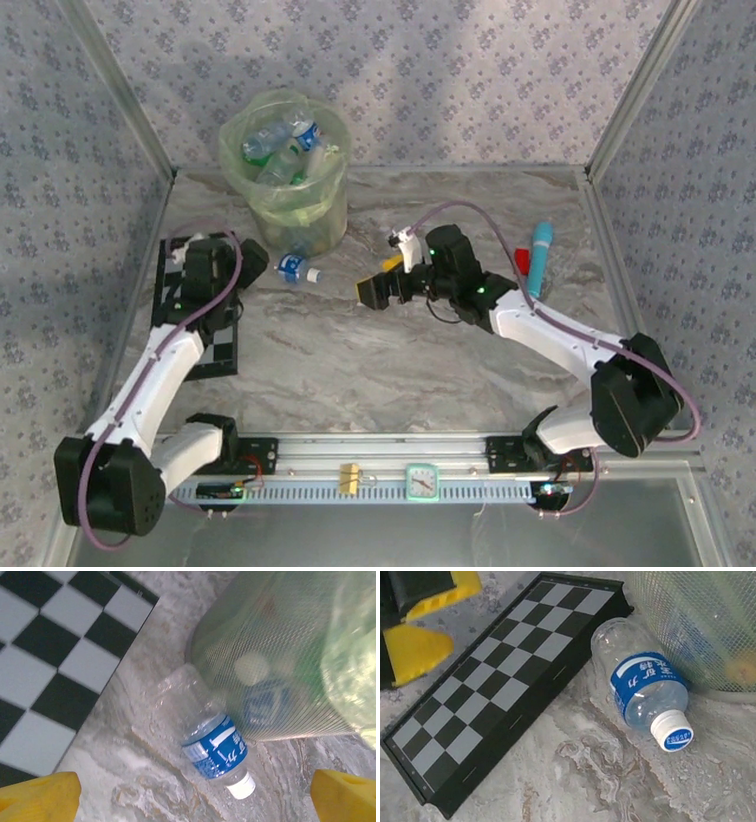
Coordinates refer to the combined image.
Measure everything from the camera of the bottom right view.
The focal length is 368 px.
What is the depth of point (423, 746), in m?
0.459
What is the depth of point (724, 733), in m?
0.324
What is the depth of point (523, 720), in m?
0.435
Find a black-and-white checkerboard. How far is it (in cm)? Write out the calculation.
Location: (491, 703)
Edges: (409, 786), (592, 578)
Apparent size = √((592 − 409)² + (786 − 578)²) = 277 px
True size ≈ 35.4 cm
Distance from the camera = focal length × true size ÷ apparent size = 368 × 35.4 ÷ 277 = 47.0 cm
